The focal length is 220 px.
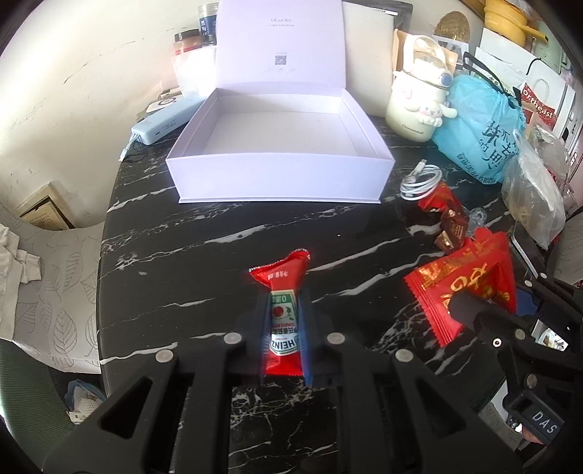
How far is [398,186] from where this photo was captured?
25.5 cm

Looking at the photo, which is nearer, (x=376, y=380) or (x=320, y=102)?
(x=376, y=380)

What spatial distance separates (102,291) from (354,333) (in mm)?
238

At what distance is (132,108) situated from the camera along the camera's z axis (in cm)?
43.1

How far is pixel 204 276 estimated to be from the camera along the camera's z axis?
0.182 meters

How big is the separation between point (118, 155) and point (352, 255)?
0.691m

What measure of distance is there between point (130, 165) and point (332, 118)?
0.345 metres

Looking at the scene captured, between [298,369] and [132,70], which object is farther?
[132,70]

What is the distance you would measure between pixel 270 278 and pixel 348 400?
0.080m

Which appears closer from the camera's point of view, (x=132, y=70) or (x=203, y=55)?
(x=203, y=55)

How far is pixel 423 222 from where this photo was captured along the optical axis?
22.3 centimetres

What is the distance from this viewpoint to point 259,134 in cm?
30.7

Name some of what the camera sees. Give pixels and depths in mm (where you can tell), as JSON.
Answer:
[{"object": "white cable", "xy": [419, 180]}, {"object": "envelopes", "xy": [463, 288], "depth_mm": 92}, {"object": "red Heinz ketchup sachet", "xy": [282, 310], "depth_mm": 109}, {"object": "black marble table", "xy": [182, 262], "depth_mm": 189}, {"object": "open lilac box", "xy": [280, 145], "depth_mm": 290}, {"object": "clear bag", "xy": [531, 197]}]

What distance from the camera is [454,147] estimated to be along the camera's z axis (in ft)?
0.948

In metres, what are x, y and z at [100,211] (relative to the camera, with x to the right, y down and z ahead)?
(-0.672, -0.082, 0.611)

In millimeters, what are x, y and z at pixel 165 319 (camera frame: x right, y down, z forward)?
(-98, 71, 157)

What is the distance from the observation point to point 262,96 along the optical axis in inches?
13.17

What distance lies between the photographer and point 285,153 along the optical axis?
0.188 metres
